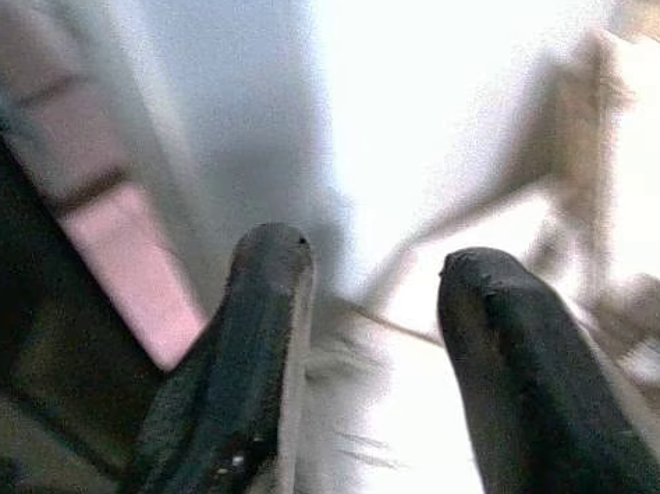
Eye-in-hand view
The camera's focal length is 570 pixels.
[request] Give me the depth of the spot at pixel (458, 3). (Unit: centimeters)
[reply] 18.9cm
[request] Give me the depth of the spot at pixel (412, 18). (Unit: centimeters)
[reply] 17.3cm
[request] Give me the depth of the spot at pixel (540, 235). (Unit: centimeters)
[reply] 23.9cm
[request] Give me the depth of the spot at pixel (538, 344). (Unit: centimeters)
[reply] 6.8cm
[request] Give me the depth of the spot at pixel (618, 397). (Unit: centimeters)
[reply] 6.2cm
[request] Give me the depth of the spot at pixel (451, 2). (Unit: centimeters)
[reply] 18.6cm
